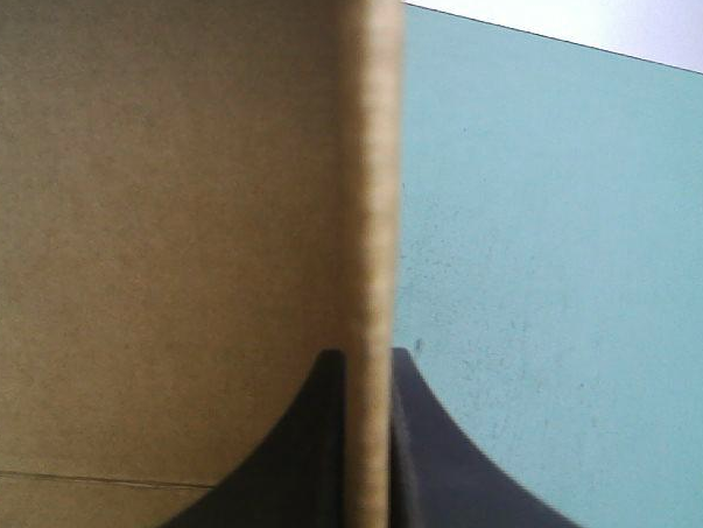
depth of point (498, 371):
0.46 meters
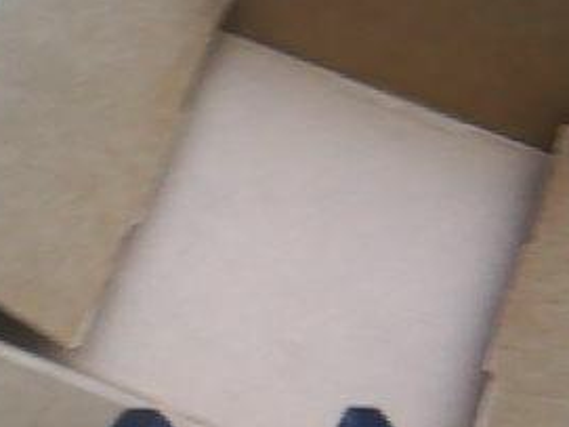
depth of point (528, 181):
0.47 meters
